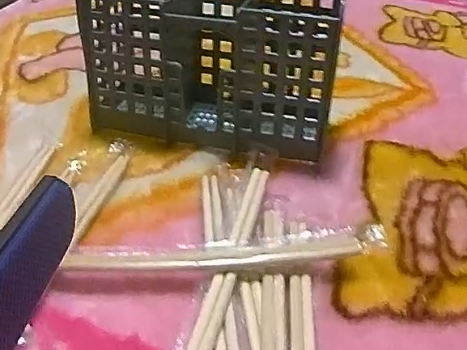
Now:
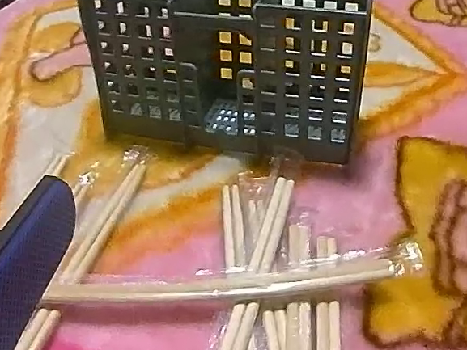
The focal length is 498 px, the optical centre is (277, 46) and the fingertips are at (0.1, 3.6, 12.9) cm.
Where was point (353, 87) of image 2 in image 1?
[324, 91]
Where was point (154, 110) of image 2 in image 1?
[140, 106]
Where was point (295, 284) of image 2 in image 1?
[270, 257]
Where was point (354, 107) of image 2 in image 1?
[325, 110]
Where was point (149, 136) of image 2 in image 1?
[133, 131]
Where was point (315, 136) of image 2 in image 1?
[289, 133]
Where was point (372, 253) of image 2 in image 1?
[341, 232]
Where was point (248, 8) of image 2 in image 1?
[231, 15]
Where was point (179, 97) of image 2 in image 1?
[164, 94]
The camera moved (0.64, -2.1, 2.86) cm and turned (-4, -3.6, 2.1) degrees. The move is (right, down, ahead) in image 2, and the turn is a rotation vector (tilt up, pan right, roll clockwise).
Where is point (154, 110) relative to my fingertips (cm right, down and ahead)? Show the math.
In image 1: (140, 106)
Lens distortion: small
Corrected for the turn = (140, 106) rotated by (4, 3.6, -2.1) degrees = (175, 75)
Shift in y = 75 − 110 = -35 px
Pixels from centre = 75 − 46 = 29 px
Depth = (focal length × move down − pixels from centre × move ahead) / shift = (498 × (-2.1) − 29 × 2.86) / (-35) = (-1045.8 − 82.94) / (-35) = -1128.74 / (-35) = 32.2 cm
Right of the camera ≈ -8.2 cm
Down from the camera ≈ 4.2 cm
Offset = (right, down, depth) − fingertips = (-8.2, 4.2, 32.2) − (0.1, 3.6, 12.9) = (-8.3, 0.6, 19.3) cm
Would the fingertips close on that exact spot? no
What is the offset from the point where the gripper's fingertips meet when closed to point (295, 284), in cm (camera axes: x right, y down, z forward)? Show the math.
In image 1: (270, 257)
Lens distortion: too large to triangulate
Estimated depth ≈ 20.8 cm
Right of the camera ≈ 0.8 cm
Down from the camera ≈ 10.9 cm
Offset = (right, down, depth) − fingertips = (0.8, 10.9, 20.8) − (0.1, 3.6, 12.9) = (0.7, 7.3, 7.9) cm
Would the fingertips close on that exact spot? no
